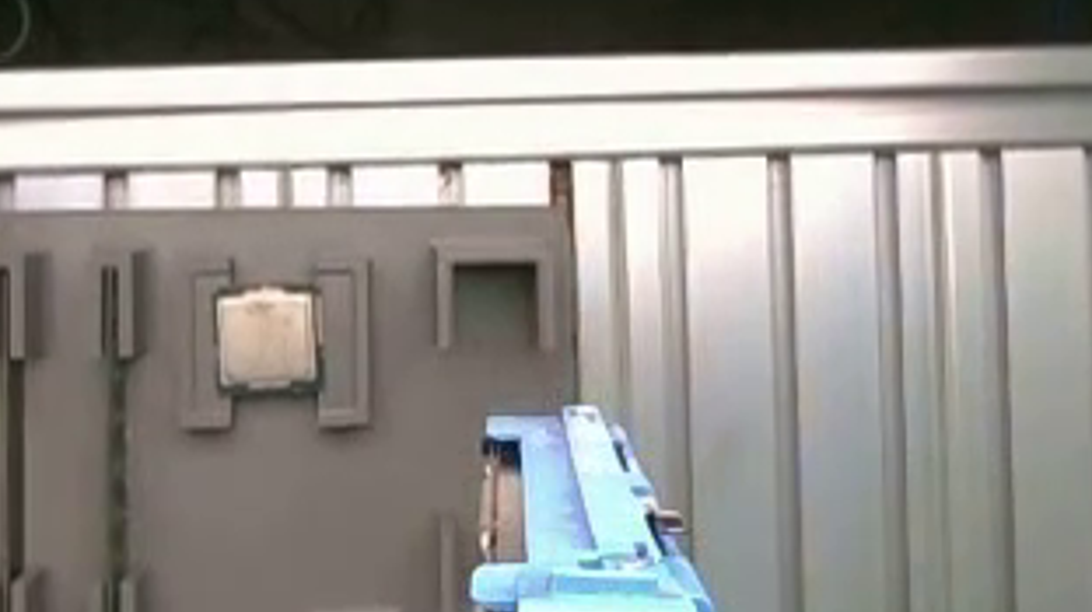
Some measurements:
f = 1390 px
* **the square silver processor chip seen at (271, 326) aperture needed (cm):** 3.3
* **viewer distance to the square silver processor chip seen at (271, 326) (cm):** 47.3
